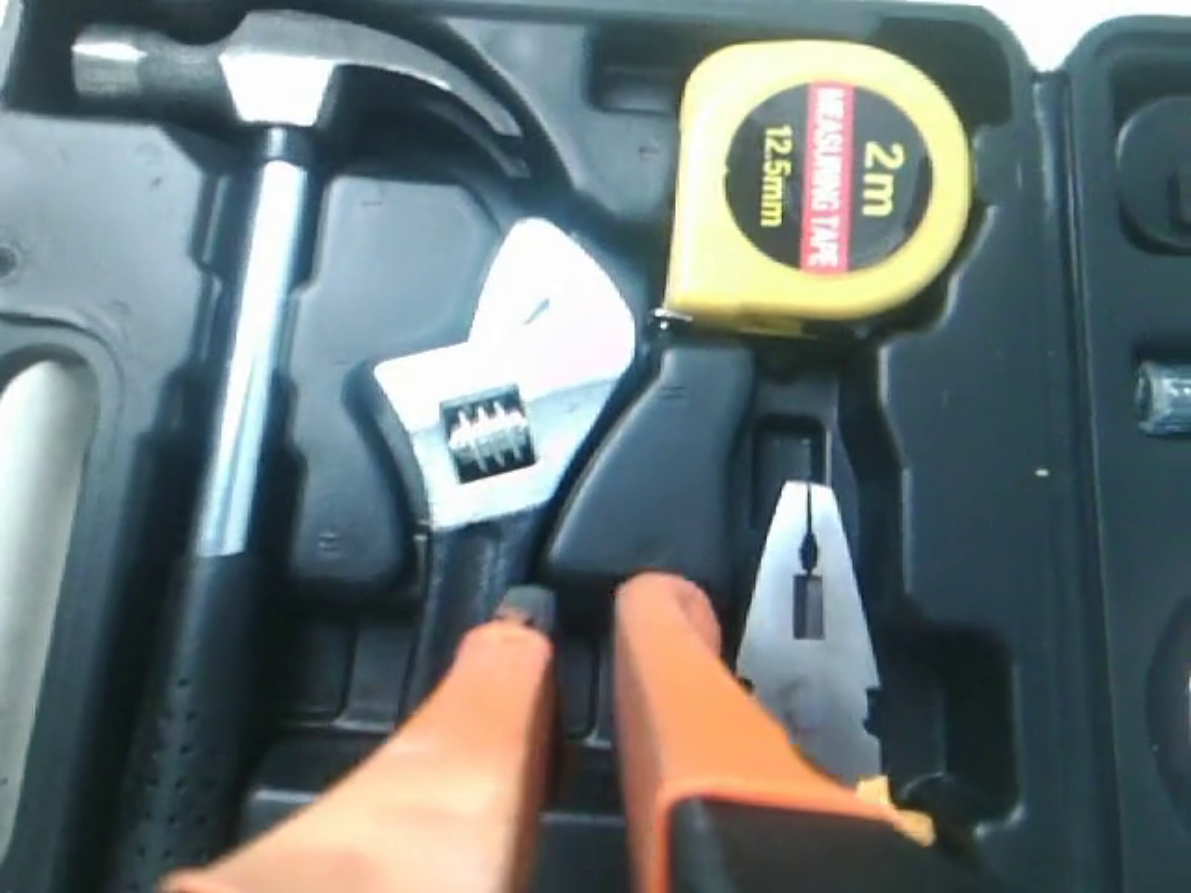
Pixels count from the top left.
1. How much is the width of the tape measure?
Something like 5.4cm.
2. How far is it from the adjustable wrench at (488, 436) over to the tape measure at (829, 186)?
Close to 7.8cm.
